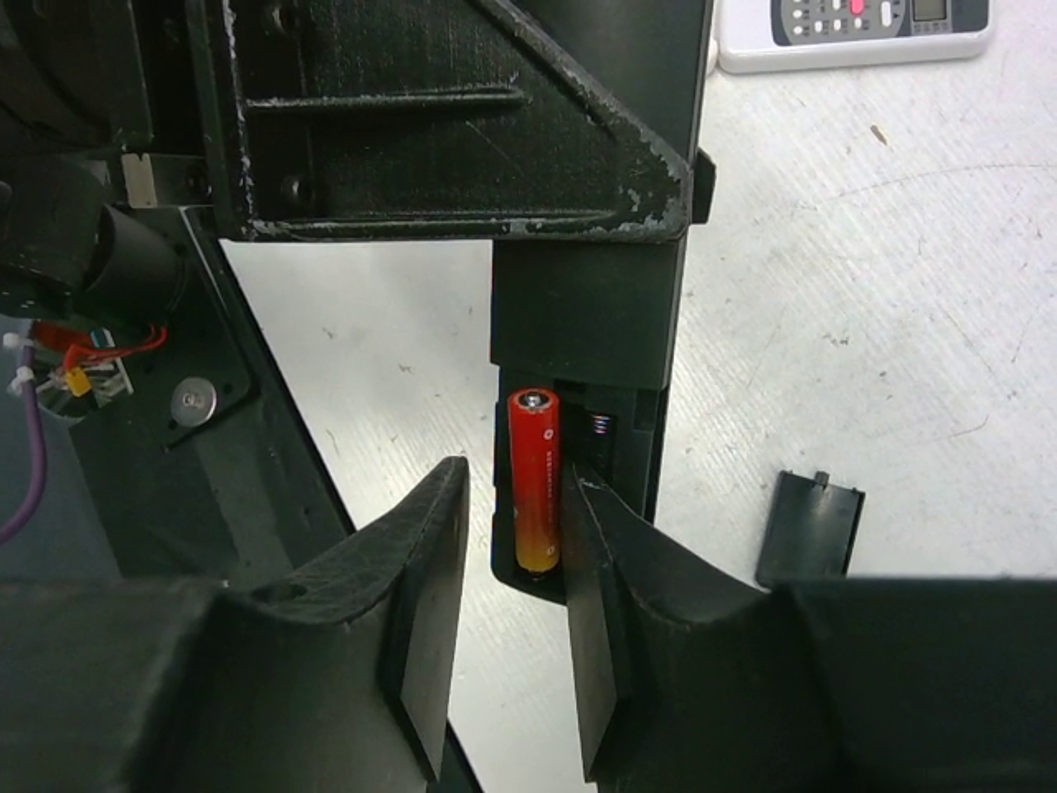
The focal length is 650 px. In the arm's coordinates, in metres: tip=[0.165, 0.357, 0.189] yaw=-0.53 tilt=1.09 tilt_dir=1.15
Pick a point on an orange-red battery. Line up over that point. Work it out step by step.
Orange-red battery: at (534, 412)
Going straight down, the gripper lands at: (512, 476)
Gap right in the picture ≈ 0.010 m
Gap up in the picture ≈ 0.011 m
Picture right, in the arm's axes = (cos(yaw), sin(yaw)) = (cos(-0.53), sin(-0.53)) = (0.863, -0.506)
Picture up, in the arm's axes = (-sin(yaw), cos(yaw)) = (0.506, 0.863)
Move = gap right × picture right + gap up × picture up = 0.010 × (0.863, -0.506) + 0.011 × (0.506, 0.863) = (0.014, 0.004) m
Goal = tip + move = (0.165, 0.357) + (0.014, 0.004) = (0.179, 0.361) m
Length of the move = √(0.014² + 0.004²) = 0.015 m
Lined up to begin with (within 0.02 m)? 0.015 < 0.02, so yes
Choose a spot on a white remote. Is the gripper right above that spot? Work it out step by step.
White remote: at (765, 33)
Going straight down, the gripper lands at: (512, 476)
Gap right in the picture ≈ 0.098 m
Gap up in the picture ≈ 0.245 m
Picture right, in the arm's axes = (cos(yaw), sin(yaw)) = (cos(-0.53), sin(-0.53)) = (0.863, -0.506)
Picture up, in the arm's axes = (-sin(yaw), cos(yaw)) = (0.506, 0.863)
Move = gap right × picture right + gap up × picture up = 0.098 × (0.863, -0.506) + 0.245 × (0.506, 0.863) = (0.209, 0.162) m
Goal = tip + move = (0.165, 0.357) + (0.209, 0.162) = (0.374, 0.519) m
Length of the move = √(0.209² + 0.162²) = 0.264 m
Lined up (within 0.02 m)? 0.264 ≥ 0.02, so no
